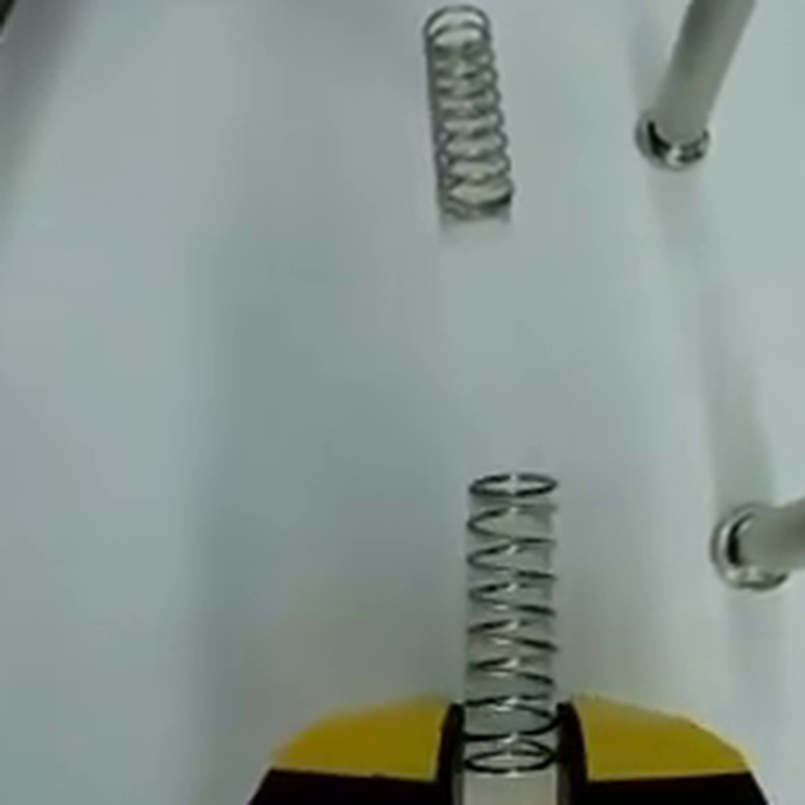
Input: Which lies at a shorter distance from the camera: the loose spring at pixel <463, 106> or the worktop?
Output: The worktop.
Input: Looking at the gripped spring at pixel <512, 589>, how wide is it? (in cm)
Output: About 1.5 centimetres.
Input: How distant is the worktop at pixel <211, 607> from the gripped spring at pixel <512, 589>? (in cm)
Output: About 5.6 centimetres.
